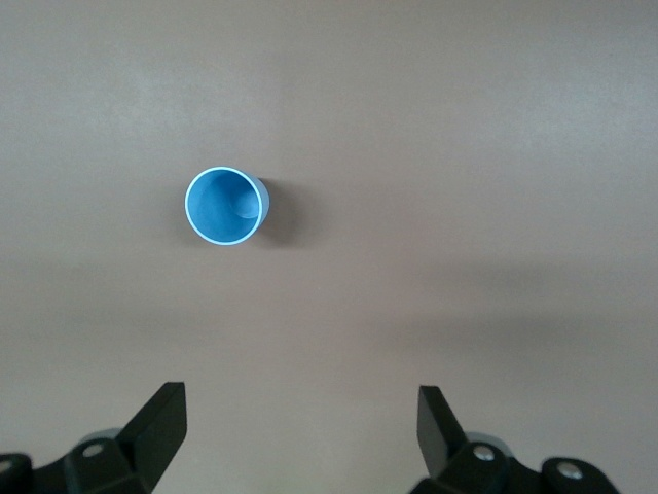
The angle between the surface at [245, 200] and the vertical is 85 deg.
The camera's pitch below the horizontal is 79 deg.
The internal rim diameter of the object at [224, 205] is 3 inches.
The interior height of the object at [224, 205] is 4 inches.
